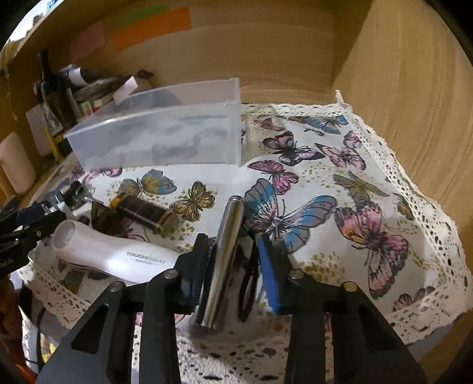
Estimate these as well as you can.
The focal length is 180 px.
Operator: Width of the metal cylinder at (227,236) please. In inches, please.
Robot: 0.5 inches
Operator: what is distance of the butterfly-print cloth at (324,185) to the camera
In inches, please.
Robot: 5.9 inches
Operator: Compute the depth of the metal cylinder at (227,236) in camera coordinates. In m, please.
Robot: 0.121 metres
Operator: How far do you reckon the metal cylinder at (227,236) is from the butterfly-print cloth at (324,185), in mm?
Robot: 99 millimetres
